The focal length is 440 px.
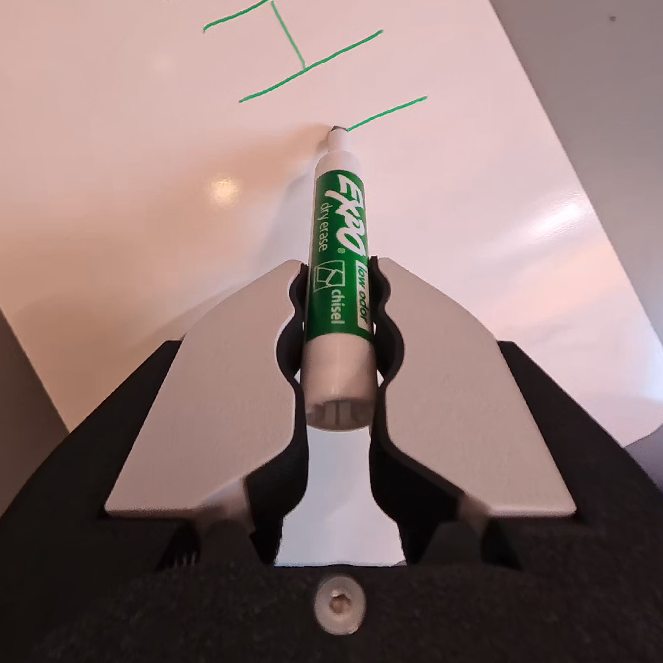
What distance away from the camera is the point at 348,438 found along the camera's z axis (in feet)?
0.612

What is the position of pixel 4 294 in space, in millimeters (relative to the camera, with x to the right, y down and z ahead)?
(-133, -16, 182)

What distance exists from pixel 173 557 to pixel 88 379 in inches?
5.76

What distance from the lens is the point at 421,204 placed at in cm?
17.5

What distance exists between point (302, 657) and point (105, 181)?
0.181m

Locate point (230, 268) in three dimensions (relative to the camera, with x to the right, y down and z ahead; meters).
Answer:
(-0.041, -0.026, 0.179)

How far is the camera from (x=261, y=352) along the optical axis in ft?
0.302

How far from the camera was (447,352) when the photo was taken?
0.092 m

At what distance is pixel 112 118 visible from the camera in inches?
6.80

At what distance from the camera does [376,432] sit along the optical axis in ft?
0.250

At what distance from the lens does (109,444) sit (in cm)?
7.5

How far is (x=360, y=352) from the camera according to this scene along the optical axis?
10.0 cm

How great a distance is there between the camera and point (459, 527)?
0.205ft

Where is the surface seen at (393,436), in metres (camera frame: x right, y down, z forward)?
(0.010, 0.017, 0.075)
